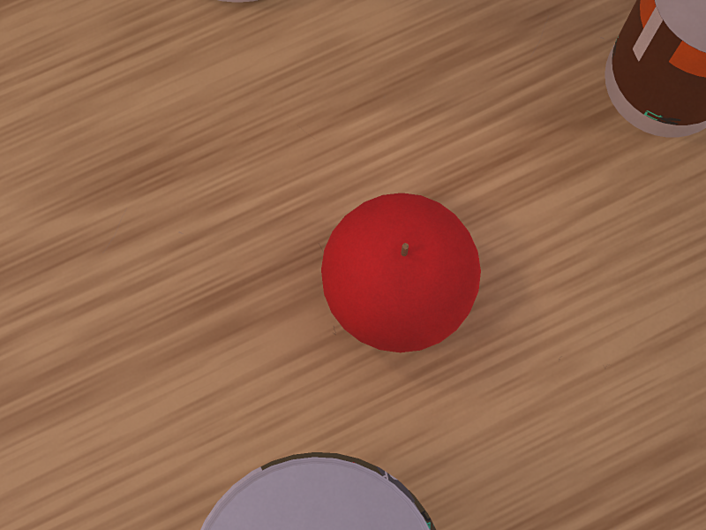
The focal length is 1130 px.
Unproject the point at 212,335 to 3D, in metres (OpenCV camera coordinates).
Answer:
(-0.062, 0.031, 0.494)

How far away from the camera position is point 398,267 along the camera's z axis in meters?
0.439

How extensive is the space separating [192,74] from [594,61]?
0.615 ft

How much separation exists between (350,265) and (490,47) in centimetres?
14.8

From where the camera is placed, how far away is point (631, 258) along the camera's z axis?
50.3 centimetres

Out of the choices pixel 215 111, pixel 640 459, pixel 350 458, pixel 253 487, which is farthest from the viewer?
pixel 215 111

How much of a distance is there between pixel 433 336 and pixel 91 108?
0.195m

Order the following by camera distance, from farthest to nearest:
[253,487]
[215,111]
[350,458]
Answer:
1. [215,111]
2. [350,458]
3. [253,487]

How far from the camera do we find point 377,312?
443 millimetres

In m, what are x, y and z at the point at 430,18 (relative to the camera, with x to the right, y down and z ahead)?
(0.036, -0.116, 0.533)

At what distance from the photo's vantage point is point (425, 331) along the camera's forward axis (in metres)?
0.449

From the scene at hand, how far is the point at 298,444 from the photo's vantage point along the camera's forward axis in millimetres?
482

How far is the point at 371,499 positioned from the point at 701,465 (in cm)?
20.8

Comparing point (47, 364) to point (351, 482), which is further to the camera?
point (47, 364)

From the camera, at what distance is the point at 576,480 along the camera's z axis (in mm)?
478

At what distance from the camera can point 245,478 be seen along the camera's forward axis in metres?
0.351

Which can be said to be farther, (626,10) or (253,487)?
(626,10)

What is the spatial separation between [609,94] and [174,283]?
8.55 inches

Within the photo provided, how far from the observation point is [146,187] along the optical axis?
51.1 cm

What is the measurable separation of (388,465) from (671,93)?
0.197 m

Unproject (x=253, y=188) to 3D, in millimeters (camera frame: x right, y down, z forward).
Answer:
(-45, -35, 511)

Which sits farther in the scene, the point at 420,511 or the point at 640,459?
the point at 640,459

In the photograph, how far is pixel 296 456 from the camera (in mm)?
352
